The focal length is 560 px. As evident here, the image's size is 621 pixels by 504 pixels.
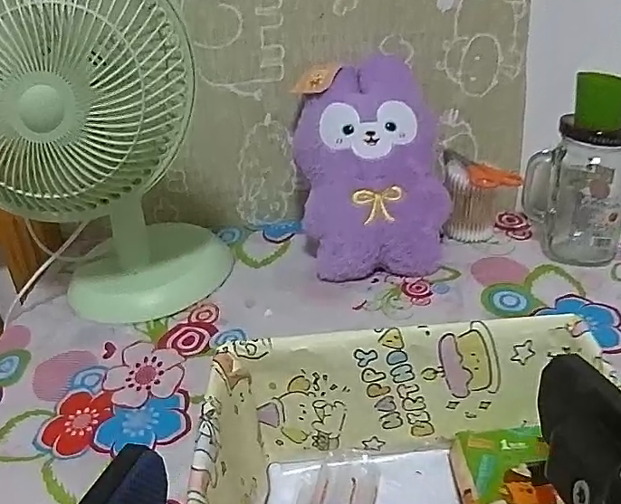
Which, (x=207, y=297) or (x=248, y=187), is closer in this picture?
(x=207, y=297)

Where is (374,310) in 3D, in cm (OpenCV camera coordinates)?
(5.4, 5.0, 46.8)

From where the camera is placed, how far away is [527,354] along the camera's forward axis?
0.914ft

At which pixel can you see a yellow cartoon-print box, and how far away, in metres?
(238, 475), 0.245 metres

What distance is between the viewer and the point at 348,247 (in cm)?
49.7

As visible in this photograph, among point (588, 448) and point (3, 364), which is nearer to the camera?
point (588, 448)

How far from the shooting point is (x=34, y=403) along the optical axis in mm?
393

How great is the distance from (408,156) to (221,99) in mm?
217

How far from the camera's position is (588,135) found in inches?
17.61

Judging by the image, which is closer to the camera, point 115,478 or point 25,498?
point 115,478

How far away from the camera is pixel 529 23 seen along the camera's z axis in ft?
1.75

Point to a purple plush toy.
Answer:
(370,176)

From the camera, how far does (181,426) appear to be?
0.36 metres

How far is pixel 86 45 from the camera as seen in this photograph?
33.7 cm

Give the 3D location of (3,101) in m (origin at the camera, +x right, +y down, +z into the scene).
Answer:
(-0.221, -0.108, 0.344)

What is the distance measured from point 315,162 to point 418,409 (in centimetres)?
28.5

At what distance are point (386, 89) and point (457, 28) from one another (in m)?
0.11

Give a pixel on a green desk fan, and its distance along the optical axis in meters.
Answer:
(66,112), 0.353 meters

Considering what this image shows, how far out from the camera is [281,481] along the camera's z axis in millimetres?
298

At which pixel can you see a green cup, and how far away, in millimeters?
(604, 101), 438 millimeters

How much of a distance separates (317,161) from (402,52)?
6.29 inches
